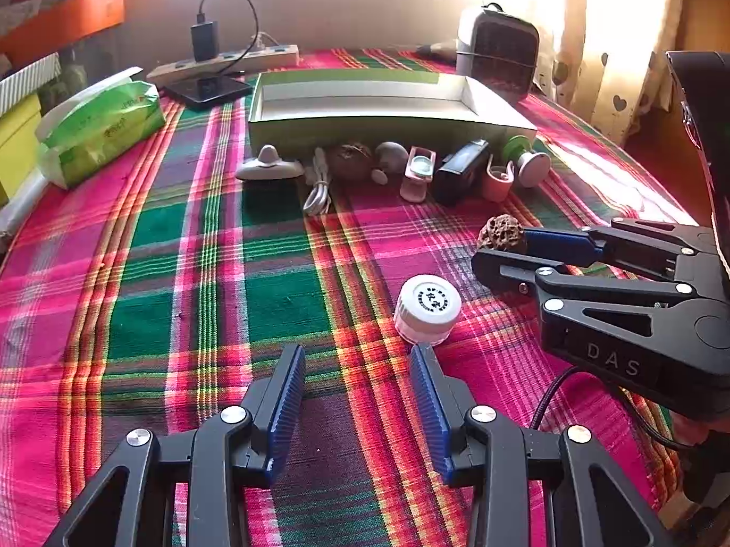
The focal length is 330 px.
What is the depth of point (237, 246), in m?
0.17
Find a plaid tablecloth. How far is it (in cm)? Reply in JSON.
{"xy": [157, 279], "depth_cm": 15.3}
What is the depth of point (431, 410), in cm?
8.4
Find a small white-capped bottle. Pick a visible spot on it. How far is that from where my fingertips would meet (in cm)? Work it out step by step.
Where the fingertips would meet: at (357, 353), depth ≈ 13.1 cm
Small white-capped bottle: at (428, 309), depth ≈ 13.1 cm
Forward = object depth − fingertip depth = 13.1 − 13.1 = 0.0 cm
Right of the fingertips ≈ 2.9 cm
Down from the fingertips ≈ -1.8 cm
Distance = √(forward² + right² + down²) = √(0.0² + 2.9² + (-1.8)²) = 3.4 cm
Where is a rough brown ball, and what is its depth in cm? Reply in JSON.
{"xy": [501, 233], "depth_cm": 16.1}
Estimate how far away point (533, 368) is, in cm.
13.2
